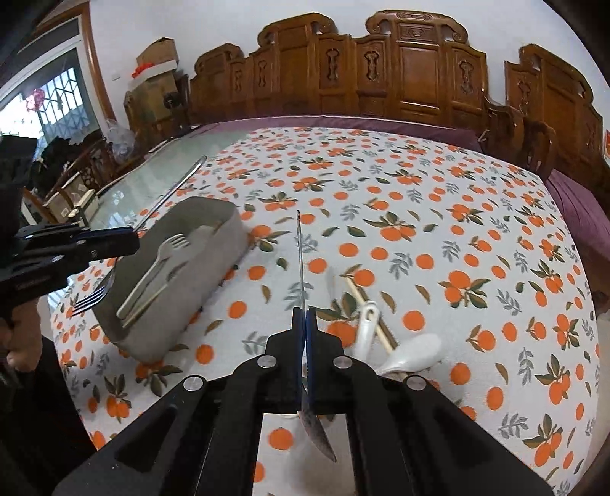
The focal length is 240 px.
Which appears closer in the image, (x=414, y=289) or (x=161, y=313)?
(x=161, y=313)

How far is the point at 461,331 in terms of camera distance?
17.2cm

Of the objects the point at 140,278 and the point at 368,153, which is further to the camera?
the point at 368,153

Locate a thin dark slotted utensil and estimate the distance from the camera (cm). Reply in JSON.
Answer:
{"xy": [301, 260], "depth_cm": 25.8}

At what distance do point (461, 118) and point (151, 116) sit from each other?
7.051ft

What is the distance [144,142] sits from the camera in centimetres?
138.7

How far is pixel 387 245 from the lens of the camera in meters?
0.257

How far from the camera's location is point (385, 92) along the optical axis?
911mm

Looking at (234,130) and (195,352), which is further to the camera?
(234,130)

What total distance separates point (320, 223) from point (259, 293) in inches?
4.76

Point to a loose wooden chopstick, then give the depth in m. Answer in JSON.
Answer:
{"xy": [384, 337], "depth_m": 0.186}

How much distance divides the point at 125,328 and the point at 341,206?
0.333m

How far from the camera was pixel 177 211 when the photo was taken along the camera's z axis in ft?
0.986

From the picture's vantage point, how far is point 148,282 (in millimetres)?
274

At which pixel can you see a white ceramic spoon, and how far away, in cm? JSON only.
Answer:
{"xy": [412, 355], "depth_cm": 15.6}

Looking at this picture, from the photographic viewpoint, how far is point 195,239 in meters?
0.317

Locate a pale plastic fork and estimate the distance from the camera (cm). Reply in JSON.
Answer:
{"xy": [160, 256], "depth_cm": 28.9}

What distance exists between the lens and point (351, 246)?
0.870 ft

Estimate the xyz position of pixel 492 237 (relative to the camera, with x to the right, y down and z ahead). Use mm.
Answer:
(251, -27, 238)

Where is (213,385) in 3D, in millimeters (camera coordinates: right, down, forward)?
(-32, 45, 69)

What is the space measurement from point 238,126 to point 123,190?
87.7 cm
